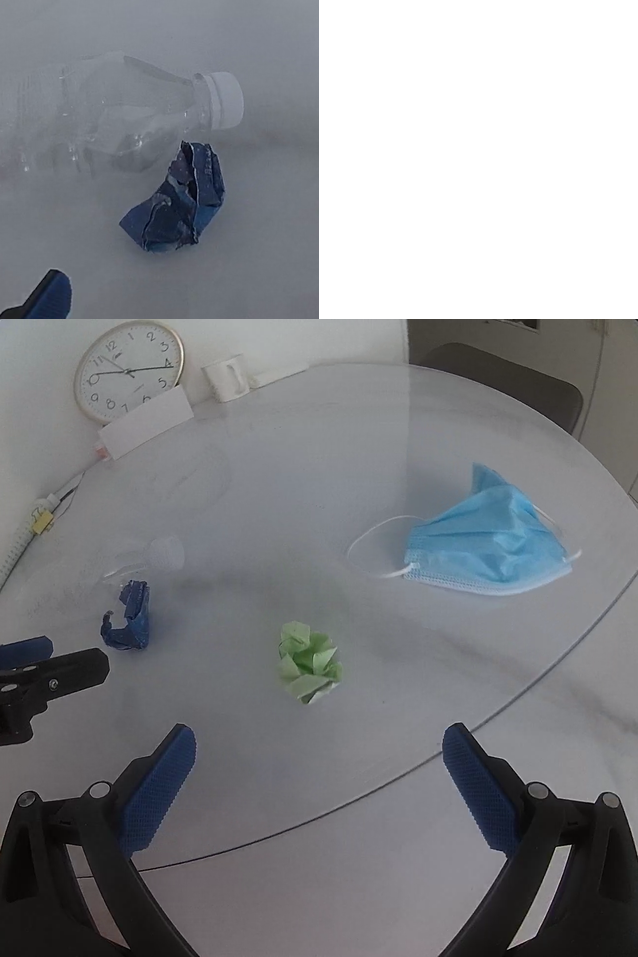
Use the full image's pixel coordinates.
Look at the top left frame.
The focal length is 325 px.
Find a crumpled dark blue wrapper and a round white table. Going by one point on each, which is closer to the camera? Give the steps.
Crumpled dark blue wrapper: pixel (178, 204), depth ≈ 15.7 cm
Round white table: pixel (259, 4), depth ≈ 25.6 cm
Compare the depths: 15.7 < 25.6
Closer to the camera: crumpled dark blue wrapper
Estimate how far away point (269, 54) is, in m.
0.23
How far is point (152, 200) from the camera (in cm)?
15.4
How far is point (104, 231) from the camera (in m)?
0.17
